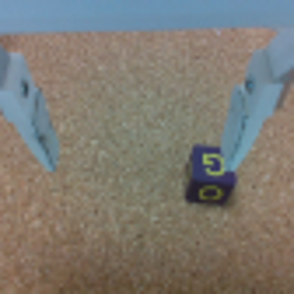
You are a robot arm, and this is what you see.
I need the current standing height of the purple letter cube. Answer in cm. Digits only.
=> 3.5
